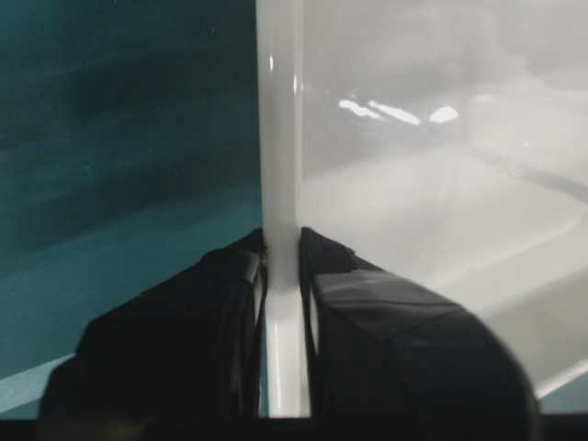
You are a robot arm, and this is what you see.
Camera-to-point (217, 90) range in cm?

14.7

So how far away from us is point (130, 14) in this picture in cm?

12.9

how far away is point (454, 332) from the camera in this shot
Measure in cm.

9.2

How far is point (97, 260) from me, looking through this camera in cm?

15.3

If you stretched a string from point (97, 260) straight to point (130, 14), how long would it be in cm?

6.3

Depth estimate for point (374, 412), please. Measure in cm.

8.7

